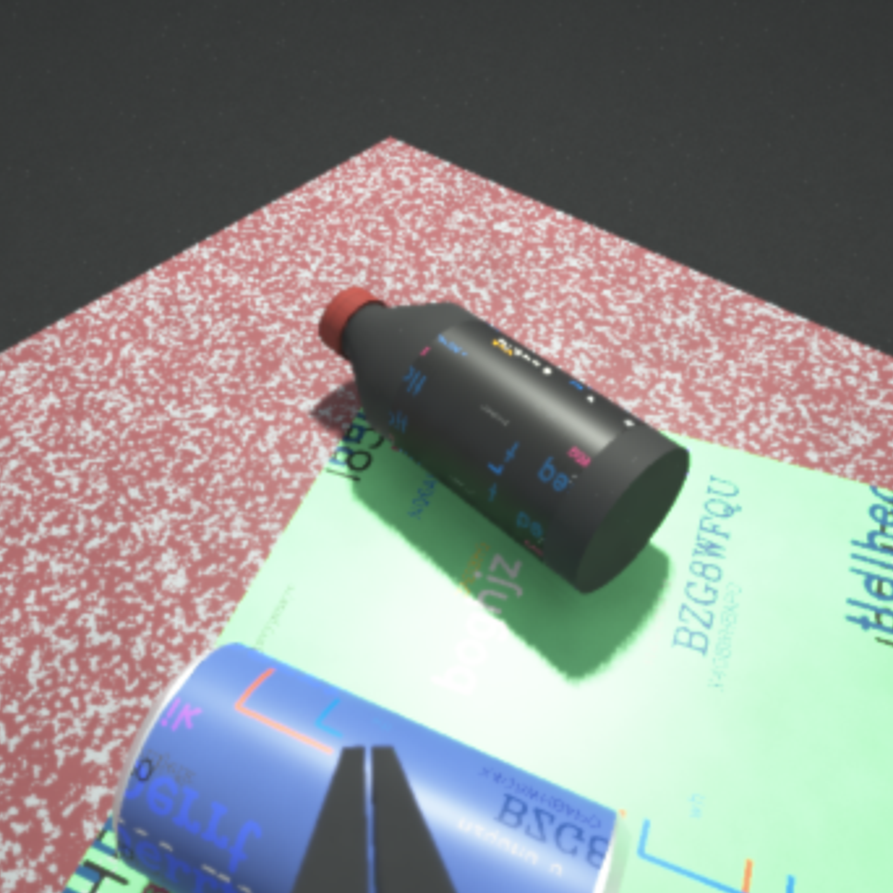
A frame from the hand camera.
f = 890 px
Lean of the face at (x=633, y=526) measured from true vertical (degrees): 0°
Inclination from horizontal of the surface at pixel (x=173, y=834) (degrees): 51°
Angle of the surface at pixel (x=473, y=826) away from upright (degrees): 83°
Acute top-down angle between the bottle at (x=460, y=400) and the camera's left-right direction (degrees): 45°
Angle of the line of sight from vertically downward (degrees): 43°
